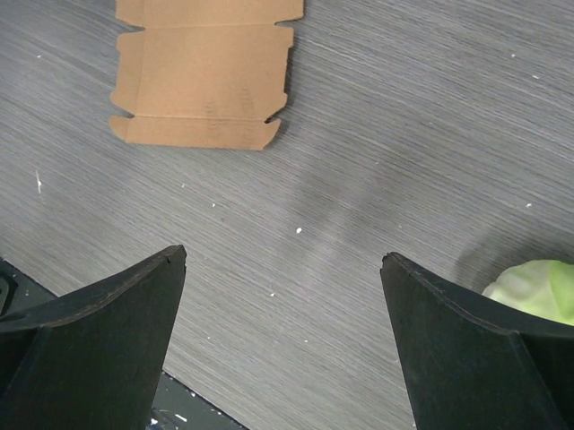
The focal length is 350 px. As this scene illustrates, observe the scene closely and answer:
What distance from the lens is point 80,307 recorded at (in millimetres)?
83

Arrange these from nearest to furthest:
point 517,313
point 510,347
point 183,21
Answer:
point 510,347
point 517,313
point 183,21

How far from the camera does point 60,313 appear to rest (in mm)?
78

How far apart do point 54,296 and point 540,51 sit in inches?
19.17

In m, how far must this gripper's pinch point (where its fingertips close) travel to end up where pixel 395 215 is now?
0.156

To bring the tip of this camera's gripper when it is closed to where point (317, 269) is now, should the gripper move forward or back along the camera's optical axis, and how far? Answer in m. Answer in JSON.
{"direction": "forward", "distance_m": 0.147}

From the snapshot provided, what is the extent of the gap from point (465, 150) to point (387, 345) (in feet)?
0.543

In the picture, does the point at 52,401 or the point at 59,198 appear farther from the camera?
the point at 59,198

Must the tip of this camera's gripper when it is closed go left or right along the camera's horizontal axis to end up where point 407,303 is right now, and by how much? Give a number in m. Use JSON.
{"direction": "right", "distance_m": 0.043}

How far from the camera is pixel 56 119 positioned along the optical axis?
34.8cm

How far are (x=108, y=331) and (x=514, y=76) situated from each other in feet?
0.957

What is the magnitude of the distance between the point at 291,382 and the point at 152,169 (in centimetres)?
23.1

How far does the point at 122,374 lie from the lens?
0.312 ft

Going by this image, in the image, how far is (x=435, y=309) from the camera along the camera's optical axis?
9.6 centimetres

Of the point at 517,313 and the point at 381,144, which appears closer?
the point at 517,313

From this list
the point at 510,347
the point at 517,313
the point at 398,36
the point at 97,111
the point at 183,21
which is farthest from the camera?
the point at 97,111

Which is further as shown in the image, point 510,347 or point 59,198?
point 59,198

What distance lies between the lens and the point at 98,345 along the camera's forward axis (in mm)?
83

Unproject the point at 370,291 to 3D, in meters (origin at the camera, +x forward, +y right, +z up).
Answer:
(0.287, 0.067, -0.063)

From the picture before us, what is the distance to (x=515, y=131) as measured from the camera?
0.251 meters

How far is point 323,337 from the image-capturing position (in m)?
0.300

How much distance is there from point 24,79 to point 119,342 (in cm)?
38.3

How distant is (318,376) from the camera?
0.304 metres

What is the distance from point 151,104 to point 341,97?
0.173 meters

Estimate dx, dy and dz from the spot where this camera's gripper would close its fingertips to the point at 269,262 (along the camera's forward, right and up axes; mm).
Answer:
(157, -14, -23)

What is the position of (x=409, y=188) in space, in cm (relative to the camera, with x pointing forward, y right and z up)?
(27.3, 9.4, 2.0)

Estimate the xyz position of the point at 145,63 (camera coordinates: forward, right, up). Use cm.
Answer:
(31.8, -13.0, 13.9)
